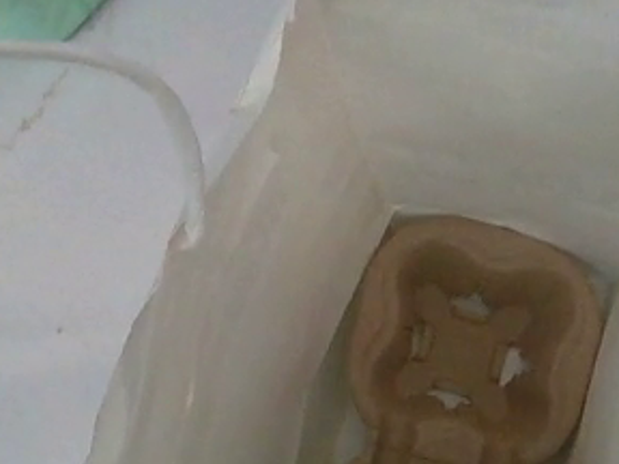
Measured from the camera, the surface at <527, 441> is 36.7 centimeters away.
In camera coordinates, the surface at <82, 237> has a depth of 46.7 centimeters.
Measured point to point, the surface at <168, 82> and the surface at <527, 441> are 27.3 centimeters apart.
The estimated distance from the surface at <132, 102> to the surface at <82, 237> is 8.1 centimeters.
The estimated depth of the surface at <168, 82> from the camera is 48.2 centimeters.
Measured from the camera, the surface at <476, 454> is 36.2 centimeters away.
